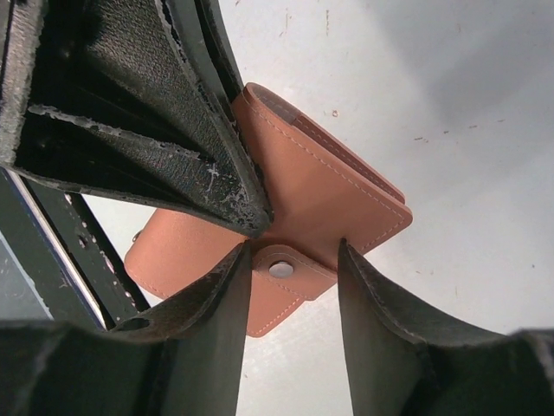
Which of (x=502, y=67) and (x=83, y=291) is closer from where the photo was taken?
(x=502, y=67)

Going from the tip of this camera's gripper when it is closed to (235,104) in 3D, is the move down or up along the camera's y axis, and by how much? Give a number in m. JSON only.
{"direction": "up", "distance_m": 0.049}

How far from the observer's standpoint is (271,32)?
0.255m

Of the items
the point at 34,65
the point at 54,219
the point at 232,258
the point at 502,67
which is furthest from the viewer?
the point at 54,219

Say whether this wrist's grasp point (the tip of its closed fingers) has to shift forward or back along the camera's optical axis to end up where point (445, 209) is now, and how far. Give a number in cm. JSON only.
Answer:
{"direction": "forward", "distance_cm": 8.1}

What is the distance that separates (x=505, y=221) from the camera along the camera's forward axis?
0.711 feet

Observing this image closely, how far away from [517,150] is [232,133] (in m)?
0.180

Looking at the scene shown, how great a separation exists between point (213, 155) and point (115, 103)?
31 millimetres

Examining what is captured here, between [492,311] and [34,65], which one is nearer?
[34,65]

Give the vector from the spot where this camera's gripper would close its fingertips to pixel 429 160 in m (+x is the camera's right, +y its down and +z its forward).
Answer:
(0.089, -0.047, 0.079)

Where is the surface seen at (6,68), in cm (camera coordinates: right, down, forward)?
(-6.2, -3.2, 8.8)

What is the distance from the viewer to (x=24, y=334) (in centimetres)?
3.4

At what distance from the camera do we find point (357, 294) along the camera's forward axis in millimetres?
97

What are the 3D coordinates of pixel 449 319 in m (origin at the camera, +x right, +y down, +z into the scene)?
(0.037, 0.024, 0.077)

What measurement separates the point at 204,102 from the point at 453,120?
0.560 feet

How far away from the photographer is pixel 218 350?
0.263 feet

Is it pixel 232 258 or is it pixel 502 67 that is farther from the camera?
pixel 502 67

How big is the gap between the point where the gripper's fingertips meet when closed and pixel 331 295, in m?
0.141

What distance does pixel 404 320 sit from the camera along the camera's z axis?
0.246 ft

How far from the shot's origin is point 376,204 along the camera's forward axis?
128 mm

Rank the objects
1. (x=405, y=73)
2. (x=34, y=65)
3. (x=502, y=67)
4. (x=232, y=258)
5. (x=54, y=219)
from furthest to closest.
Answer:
(x=54, y=219), (x=405, y=73), (x=502, y=67), (x=232, y=258), (x=34, y=65)

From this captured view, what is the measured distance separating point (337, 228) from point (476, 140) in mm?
132

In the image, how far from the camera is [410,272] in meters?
0.248

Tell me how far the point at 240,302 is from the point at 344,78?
18.2cm

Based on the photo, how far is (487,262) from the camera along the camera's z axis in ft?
0.742

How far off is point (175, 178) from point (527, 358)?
111mm

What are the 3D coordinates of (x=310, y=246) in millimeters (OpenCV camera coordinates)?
(13, 15, 145)
